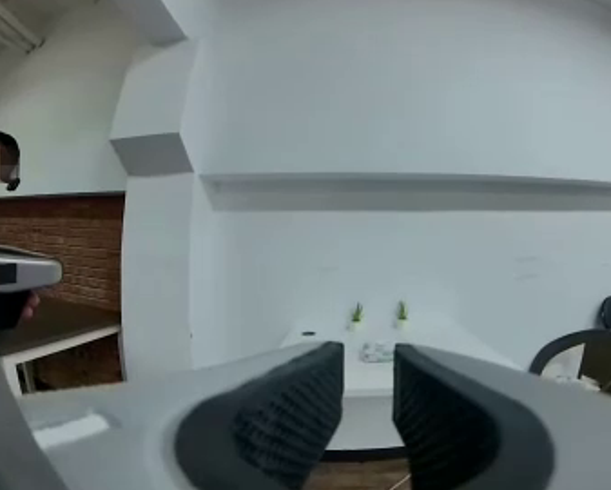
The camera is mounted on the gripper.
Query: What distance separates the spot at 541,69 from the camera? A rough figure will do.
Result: Estimated at 40 inches.
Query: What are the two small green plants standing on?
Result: They are standing on the white table.
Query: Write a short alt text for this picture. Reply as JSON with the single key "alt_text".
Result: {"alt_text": "Wide view past two dark gripper fingers in a white-walled room with a brick section at the left"}
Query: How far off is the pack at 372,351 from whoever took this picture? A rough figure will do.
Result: Roughly 37 inches from the viewpoint.
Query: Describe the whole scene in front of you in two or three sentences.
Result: A gripper with two dark, textured fingers points towards a white table against a plain white wall in a high-ceilinged room. A few small items are set out on the table, and part of a dark-framed chair shows on the right. On the left, a person is partly in view in front of a section of brick wall.
